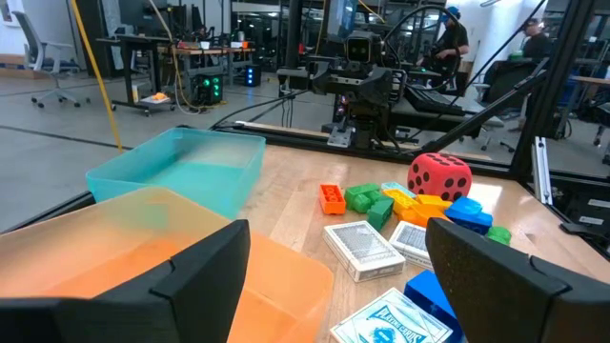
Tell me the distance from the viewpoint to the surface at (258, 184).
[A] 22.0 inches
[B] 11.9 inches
[A] 22.0 inches
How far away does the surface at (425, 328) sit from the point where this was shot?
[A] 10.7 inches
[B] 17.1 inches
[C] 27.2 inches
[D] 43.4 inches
[A] 10.7 inches
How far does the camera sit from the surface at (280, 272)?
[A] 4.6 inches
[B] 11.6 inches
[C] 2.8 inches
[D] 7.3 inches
[B] 11.6 inches
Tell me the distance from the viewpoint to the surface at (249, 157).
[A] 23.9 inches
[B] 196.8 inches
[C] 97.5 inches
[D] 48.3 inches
[A] 23.9 inches
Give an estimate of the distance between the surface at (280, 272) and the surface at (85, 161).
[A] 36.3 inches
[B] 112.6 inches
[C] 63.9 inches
[B] 112.6 inches
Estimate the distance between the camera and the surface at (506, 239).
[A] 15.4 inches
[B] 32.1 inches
[A] 15.4 inches
